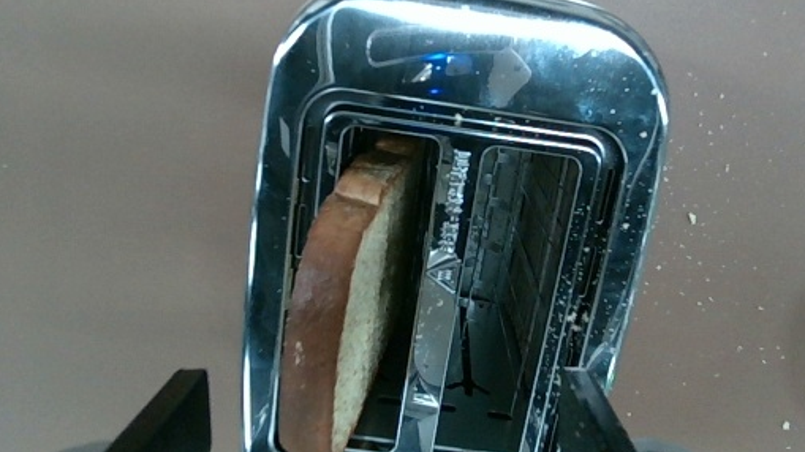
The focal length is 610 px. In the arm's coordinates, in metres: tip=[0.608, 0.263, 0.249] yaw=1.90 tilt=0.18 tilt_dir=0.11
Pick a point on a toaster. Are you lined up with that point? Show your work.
Toaster: at (451, 258)
Where the gripper would land: (406, 248)
Gap right in the image ≈ 0.018 m
Gap up in the image ≈ 0.002 m
Image right, in the arm's axes = (cos(yaw), sin(yaw)) = (cos(1.90), sin(1.90)) = (-0.323, 0.946)
Image up, in the arm's axes = (-sin(yaw), cos(yaw)) = (-0.946, -0.323)
Move = gap right · image right + gap up · image up = 0.018 · (-0.323, 0.946) + 0.002 · (-0.946, -0.323) = (-0.008, 0.016) m
Target = tip + move = (0.608, 0.263) + (-0.008, 0.016) = (0.600, 0.279) m
Length of the move = √((-0.008)² + 0.016²) = 0.018 m
Lined up (within 0.02 m)? 0.018 < 0.02, so yes
